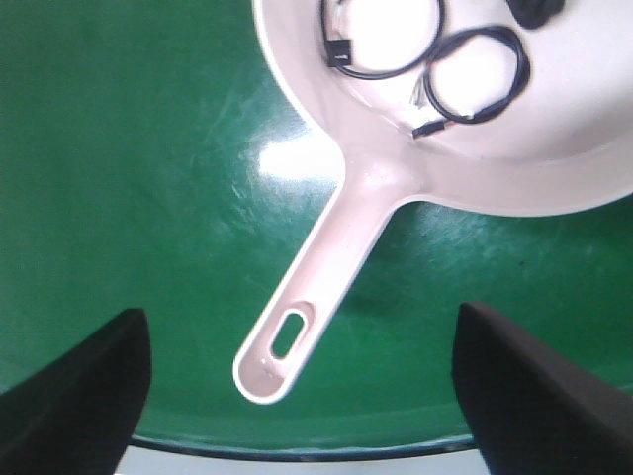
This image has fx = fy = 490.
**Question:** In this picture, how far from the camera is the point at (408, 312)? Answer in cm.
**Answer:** Looks like 30.7 centimeters.

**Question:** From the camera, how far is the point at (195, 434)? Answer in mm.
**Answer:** Looks like 394 millimeters.

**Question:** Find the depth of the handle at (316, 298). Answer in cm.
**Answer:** Close to 24.2 centimeters.

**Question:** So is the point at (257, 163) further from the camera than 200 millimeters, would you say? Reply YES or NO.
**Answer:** YES

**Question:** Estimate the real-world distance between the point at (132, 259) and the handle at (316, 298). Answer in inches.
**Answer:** Estimated: 7.8 inches.

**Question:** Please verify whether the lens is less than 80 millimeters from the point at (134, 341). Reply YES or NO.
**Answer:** NO

